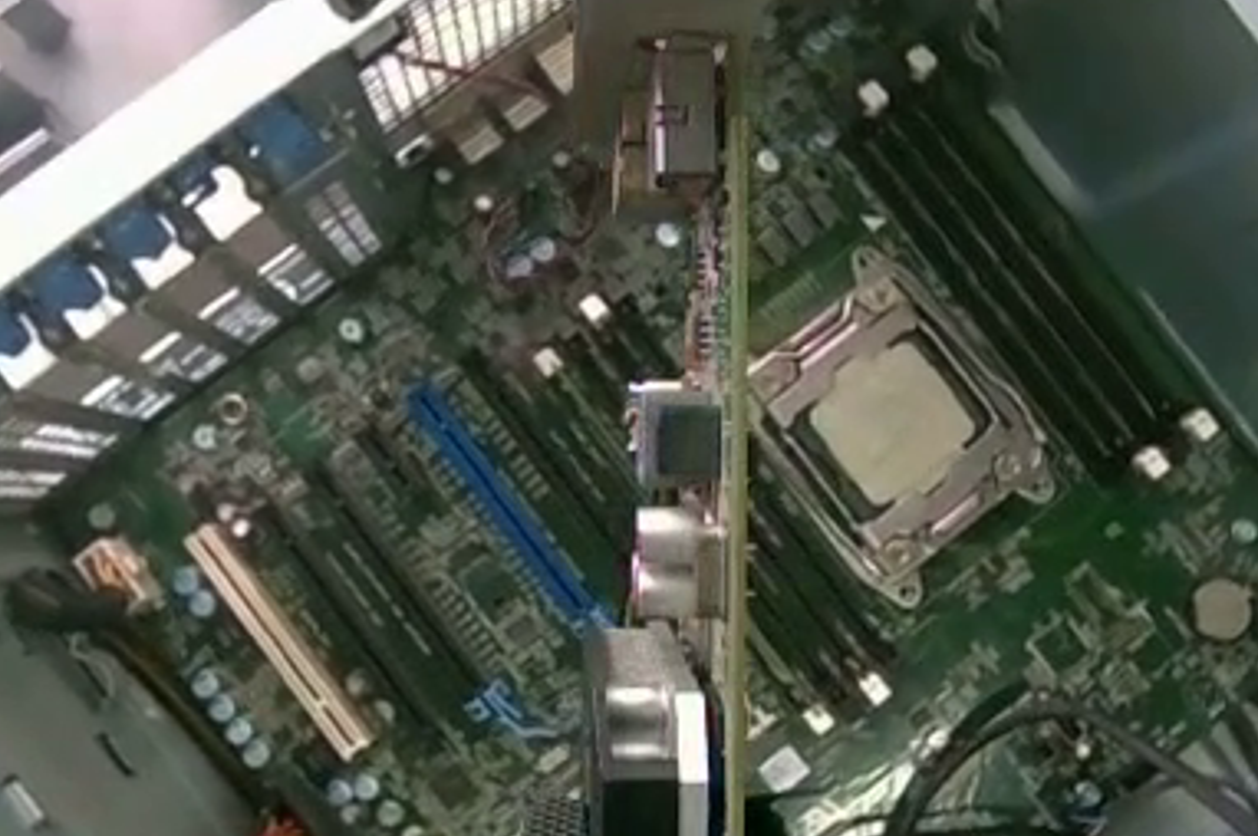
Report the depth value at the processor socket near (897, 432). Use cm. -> 41.8 centimetres.
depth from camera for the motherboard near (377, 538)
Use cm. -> 41.6 centimetres.
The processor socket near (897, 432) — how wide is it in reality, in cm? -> 7.6 centimetres.
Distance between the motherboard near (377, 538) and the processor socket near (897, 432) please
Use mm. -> 171 millimetres.
